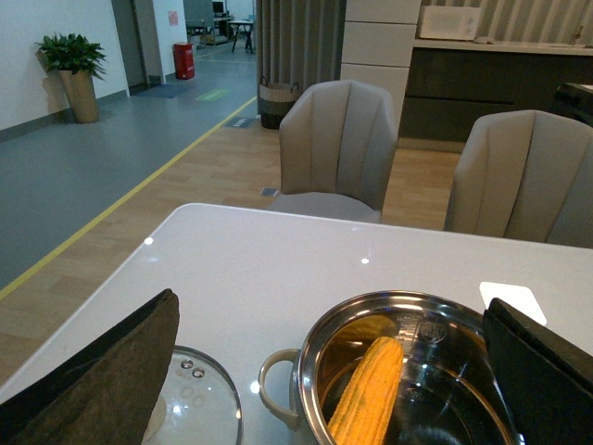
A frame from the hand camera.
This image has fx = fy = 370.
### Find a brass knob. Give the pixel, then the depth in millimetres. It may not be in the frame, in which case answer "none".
none

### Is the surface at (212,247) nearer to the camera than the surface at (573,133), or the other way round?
the surface at (212,247)

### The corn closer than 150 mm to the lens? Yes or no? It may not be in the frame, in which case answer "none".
no

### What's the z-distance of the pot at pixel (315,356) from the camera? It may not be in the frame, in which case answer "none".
356 mm

